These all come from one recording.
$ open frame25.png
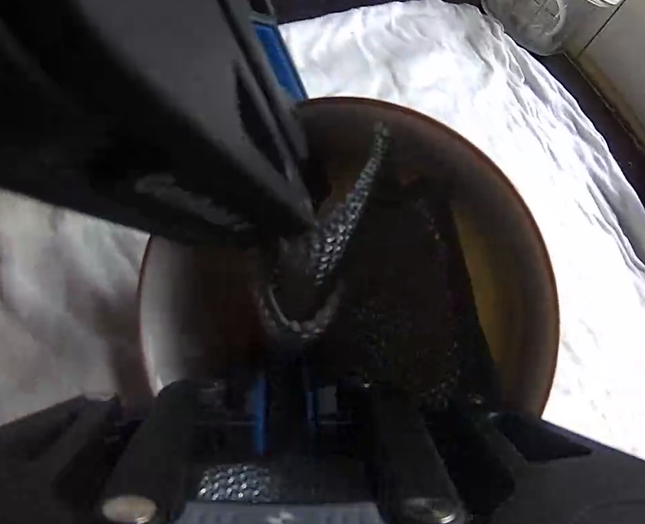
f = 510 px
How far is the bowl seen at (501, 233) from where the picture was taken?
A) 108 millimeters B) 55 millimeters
A
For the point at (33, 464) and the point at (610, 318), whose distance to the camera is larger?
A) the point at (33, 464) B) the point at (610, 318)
B
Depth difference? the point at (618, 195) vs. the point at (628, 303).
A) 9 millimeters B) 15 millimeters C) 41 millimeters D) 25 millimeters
C
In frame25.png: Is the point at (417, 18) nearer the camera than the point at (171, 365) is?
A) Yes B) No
B
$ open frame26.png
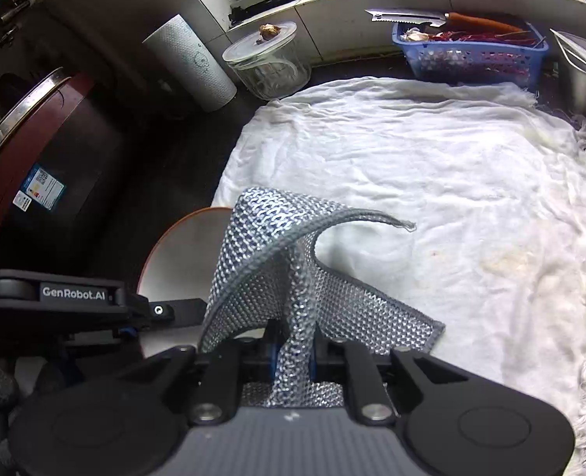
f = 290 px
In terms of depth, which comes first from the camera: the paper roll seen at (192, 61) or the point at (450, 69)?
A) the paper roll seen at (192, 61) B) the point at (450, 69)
B
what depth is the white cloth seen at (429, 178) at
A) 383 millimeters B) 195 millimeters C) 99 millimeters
B
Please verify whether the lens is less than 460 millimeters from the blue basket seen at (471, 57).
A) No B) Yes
B
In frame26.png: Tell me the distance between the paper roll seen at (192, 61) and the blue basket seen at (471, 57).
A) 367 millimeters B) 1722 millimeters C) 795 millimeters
A
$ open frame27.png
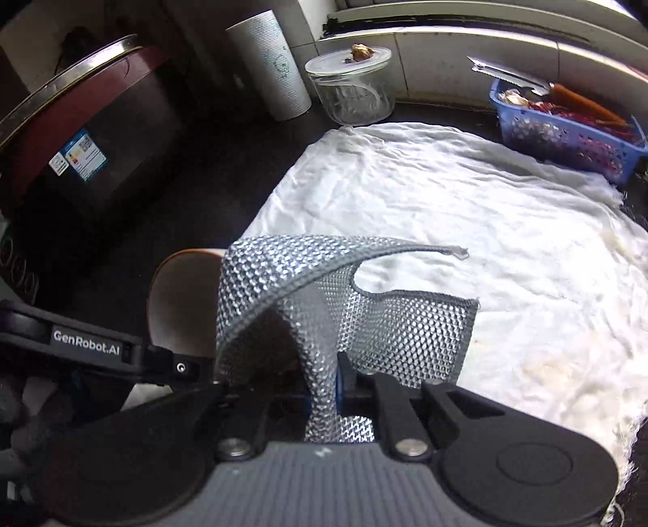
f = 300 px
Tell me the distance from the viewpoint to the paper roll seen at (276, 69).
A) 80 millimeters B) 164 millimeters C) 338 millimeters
C
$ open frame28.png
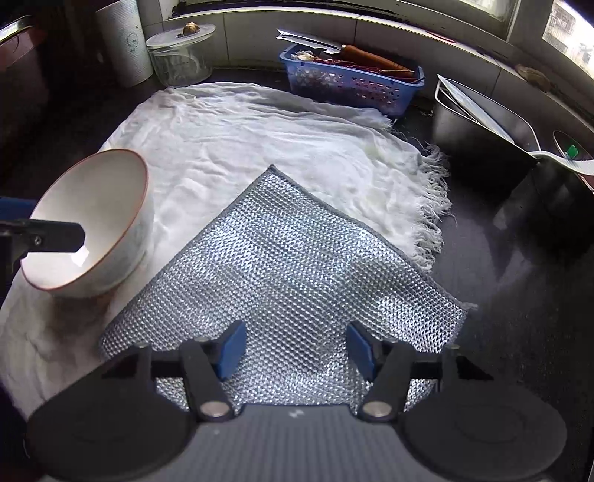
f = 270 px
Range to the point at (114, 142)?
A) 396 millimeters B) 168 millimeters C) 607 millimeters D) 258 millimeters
D
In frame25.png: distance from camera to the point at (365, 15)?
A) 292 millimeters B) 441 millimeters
A
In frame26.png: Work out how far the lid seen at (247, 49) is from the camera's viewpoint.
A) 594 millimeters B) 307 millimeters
B
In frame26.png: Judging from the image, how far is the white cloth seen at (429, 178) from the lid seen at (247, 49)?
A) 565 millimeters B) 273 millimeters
B
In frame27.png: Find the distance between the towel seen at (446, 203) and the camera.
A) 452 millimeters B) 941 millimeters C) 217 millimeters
C
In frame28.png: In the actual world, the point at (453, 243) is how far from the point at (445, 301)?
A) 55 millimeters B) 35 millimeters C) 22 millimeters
A
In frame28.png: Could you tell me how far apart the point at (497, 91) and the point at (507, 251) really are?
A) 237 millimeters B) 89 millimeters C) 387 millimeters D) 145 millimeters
A
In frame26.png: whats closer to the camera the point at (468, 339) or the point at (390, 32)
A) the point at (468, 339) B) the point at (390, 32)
A
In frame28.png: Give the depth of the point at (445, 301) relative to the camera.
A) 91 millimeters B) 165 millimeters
B
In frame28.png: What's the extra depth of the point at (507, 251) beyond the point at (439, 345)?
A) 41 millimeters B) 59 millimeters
A
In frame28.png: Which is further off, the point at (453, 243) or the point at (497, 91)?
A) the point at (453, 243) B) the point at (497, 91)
B
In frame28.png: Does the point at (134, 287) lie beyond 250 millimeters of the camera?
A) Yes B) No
B
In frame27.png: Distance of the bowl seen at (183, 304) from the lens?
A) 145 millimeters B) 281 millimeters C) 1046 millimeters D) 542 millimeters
A
